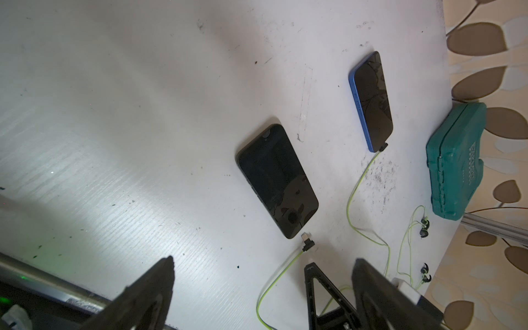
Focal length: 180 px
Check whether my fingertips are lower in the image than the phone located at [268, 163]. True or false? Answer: True
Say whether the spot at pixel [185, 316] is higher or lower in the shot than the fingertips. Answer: Lower
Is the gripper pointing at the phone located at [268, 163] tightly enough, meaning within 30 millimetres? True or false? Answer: True
